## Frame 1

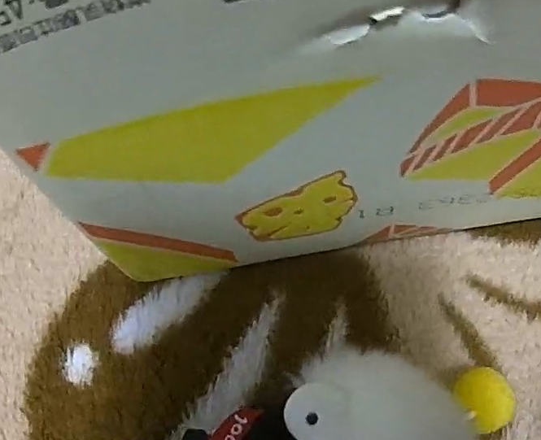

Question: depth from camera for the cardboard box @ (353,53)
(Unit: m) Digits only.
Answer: 0.072

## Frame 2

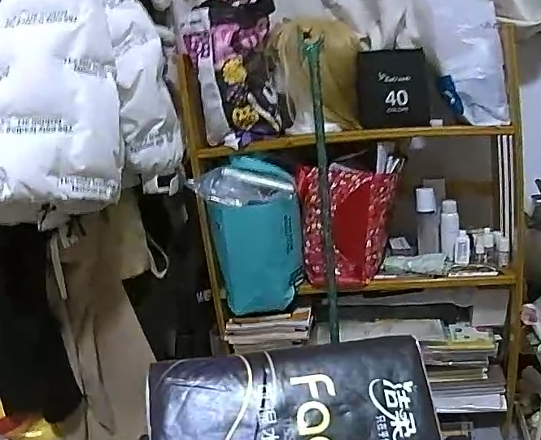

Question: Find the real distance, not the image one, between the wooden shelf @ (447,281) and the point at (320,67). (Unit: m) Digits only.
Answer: 0.518

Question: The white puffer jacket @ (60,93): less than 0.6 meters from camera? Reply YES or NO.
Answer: NO

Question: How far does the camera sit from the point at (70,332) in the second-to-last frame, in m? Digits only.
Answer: 0.139

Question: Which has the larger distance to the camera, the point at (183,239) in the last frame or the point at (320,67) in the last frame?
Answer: point at (183,239) in the last frame

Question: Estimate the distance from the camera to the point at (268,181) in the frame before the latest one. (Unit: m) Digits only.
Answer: 0.102

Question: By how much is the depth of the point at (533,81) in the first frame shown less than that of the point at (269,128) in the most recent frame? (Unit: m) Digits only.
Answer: 0.981

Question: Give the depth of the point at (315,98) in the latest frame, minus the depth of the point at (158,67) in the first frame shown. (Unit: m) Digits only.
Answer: 0.915

